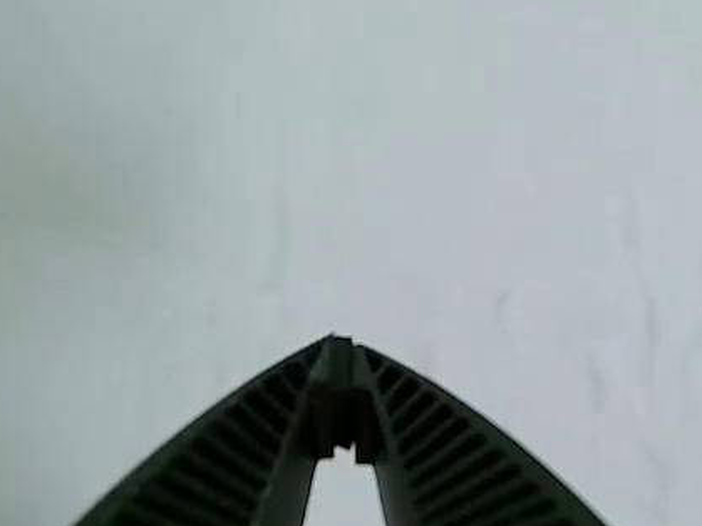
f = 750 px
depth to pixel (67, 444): 0.27 metres
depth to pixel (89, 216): 0.28 metres
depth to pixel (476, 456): 0.10 metres
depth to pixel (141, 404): 0.27 metres
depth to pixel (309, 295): 0.27 metres
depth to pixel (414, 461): 0.10 metres
